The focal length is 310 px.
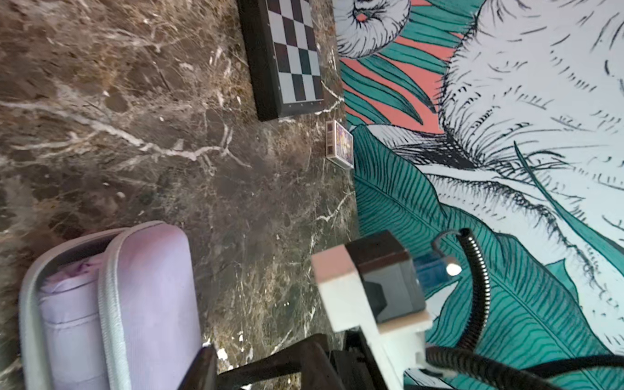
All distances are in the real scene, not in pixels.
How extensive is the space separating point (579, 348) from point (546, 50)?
1.576 feet

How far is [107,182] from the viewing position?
0.185m

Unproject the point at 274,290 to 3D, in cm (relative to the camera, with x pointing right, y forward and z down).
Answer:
(-4.7, 36.3, 10.3)

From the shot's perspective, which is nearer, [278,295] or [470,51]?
[278,295]

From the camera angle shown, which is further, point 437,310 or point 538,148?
point 437,310

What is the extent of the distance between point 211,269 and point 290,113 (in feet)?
0.638

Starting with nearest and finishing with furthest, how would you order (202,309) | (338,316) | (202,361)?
(202,361) < (338,316) < (202,309)

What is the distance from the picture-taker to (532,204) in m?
0.630

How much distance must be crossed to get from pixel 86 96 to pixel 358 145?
0.614 meters

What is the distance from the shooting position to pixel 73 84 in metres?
0.167

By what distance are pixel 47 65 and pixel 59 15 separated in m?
0.033

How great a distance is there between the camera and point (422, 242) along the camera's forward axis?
71.3cm

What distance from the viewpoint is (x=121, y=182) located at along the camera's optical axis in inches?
7.61

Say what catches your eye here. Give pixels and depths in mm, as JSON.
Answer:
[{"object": "lilac umbrella", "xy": [68, 335], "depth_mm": 132}]

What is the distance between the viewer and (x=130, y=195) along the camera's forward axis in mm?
199

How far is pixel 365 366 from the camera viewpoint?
0.648ft

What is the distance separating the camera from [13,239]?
13.6 cm

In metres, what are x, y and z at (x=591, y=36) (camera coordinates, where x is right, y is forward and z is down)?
(0.429, 0.570, -0.237)
